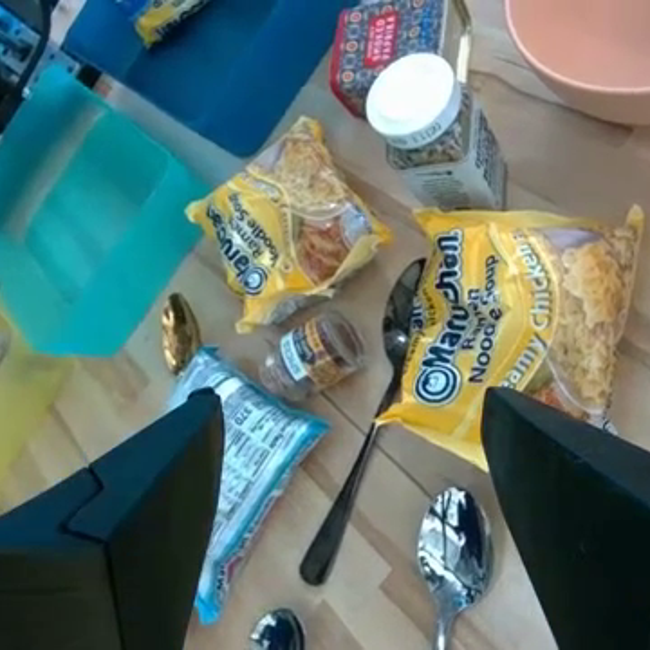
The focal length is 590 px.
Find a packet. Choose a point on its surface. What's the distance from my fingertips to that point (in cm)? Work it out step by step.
Where the fingertips would meet: at (367, 423), depth ≈ 10.9 cm
Packet: at (528, 273), depth ≈ 27.6 cm
Forward = object depth − fingertip depth = 27.6 − 10.9 = 16.7 cm
Right of the fingertips ≈ 9.1 cm
Down from the fingertips ≈ -4.2 cm
Total distance = √(forward² + right² + down²) = √(16.7² + 9.1² + (-4.2)²) = 19.5 cm
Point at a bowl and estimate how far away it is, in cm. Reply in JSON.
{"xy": [649, 62], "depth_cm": 32.3}
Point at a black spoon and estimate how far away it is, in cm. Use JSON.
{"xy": [316, 567], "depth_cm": 34.9}
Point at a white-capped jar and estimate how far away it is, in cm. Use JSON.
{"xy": [425, 111], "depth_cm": 27.1}
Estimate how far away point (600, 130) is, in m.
0.335
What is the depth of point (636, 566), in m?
0.066
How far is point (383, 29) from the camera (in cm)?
38.3
